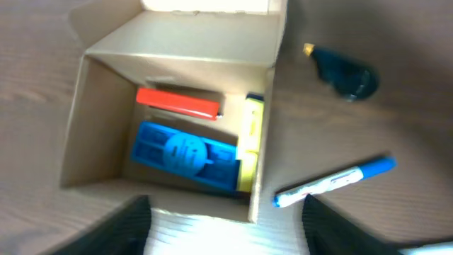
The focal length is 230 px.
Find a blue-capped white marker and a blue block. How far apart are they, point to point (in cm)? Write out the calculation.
Blue-capped white marker: pixel (359, 173), depth ≈ 25.4 cm
Blue block: pixel (197, 158), depth ≈ 27.1 cm
Offset across the image ≈ 18.3 cm
Depth offset = 27.1 − 25.4 = 1.7 cm
Total distance = √(offset across the image² + depth offset²) = √(18.3² + 1.7²) = 18.4 cm
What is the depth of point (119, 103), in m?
0.292
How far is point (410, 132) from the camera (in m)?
0.264
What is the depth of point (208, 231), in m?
0.288
